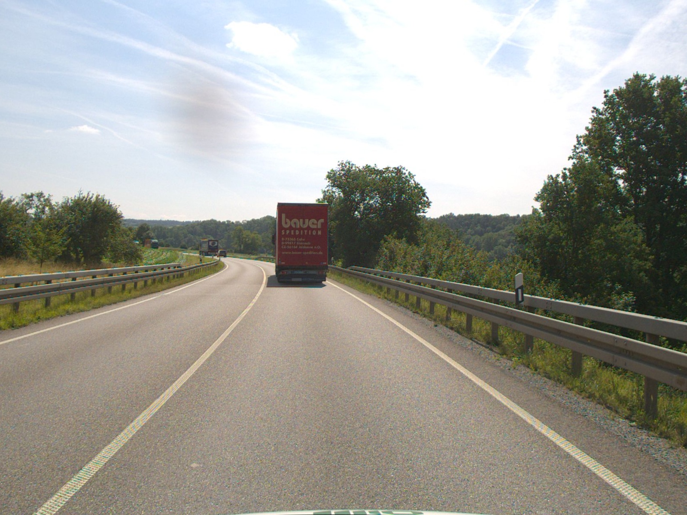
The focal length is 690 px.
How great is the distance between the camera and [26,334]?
1240 centimetres

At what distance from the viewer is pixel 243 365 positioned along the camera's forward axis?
30.4 ft

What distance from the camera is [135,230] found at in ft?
232

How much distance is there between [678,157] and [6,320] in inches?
2124

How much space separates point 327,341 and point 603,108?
50.4 meters

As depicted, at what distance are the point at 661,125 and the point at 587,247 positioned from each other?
24176mm

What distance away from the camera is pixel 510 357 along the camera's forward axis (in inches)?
417

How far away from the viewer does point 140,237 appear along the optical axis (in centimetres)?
7122

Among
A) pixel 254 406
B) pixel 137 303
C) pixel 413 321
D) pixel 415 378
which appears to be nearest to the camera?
pixel 254 406

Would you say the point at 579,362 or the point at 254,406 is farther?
the point at 579,362

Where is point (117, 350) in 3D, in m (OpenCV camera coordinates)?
(-3.45, 1.35, 10.51)

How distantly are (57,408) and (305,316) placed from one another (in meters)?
9.71

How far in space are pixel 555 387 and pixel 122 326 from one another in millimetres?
9154

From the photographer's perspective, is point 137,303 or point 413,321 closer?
point 413,321

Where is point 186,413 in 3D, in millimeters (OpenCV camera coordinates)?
(-1490, 1412, 6560)

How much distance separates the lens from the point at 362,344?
11.5 m

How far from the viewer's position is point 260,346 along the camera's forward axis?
11.1 metres

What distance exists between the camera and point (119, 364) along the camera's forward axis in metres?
9.31

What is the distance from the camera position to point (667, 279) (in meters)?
55.3

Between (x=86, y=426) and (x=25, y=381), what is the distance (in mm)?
2503

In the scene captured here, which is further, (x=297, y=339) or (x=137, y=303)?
(x=137, y=303)

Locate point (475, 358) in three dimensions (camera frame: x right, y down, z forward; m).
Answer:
(1.90, 1.39, 10.06)

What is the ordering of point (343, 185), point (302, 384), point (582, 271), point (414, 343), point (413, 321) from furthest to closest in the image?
point (343, 185) → point (582, 271) → point (413, 321) → point (414, 343) → point (302, 384)
